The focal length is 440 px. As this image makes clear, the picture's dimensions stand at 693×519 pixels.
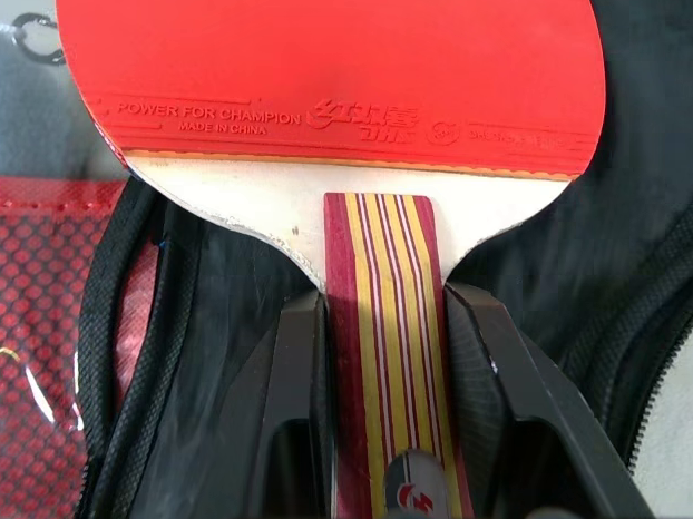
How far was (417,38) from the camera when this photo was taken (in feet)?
0.356

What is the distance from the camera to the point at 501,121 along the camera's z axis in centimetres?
11.0

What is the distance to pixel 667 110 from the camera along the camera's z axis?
0.131m

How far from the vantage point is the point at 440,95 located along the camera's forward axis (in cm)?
10.8

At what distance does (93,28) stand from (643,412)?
6.12 inches

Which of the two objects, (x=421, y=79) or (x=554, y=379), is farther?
(x=421, y=79)

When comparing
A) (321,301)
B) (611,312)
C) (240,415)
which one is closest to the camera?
(240,415)

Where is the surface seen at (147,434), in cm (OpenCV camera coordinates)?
(-4.7, 4.2, 10.3)

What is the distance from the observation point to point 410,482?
74 millimetres

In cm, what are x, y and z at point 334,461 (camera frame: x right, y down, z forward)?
(-0.2, 3.6, 7.9)

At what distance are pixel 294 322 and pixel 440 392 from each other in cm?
3.0

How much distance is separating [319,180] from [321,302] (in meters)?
0.029

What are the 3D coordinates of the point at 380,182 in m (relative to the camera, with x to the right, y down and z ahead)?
(0.008, -0.018, 0.102)

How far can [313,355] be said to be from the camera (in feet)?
0.223

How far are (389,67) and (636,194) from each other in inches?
3.14

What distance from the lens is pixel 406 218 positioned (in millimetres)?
95

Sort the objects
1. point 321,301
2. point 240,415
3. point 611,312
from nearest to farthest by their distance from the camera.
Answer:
point 240,415, point 321,301, point 611,312

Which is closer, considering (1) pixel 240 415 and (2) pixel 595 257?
(1) pixel 240 415

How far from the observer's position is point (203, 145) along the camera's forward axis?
9.5 cm

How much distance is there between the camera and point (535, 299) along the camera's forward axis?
0.120 metres

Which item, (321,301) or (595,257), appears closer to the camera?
(321,301)

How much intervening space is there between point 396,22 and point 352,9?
1.1cm
